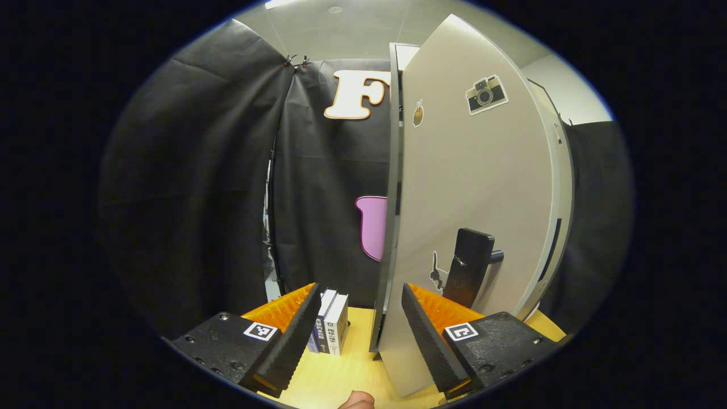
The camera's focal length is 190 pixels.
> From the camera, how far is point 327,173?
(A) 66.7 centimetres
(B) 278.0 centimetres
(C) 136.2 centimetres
A
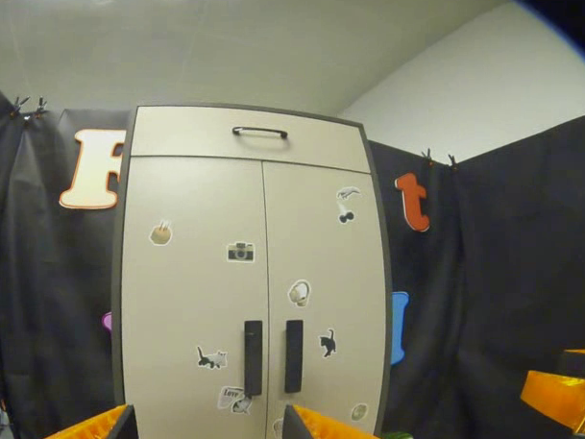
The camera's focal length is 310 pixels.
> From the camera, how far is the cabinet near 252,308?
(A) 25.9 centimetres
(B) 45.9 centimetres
B
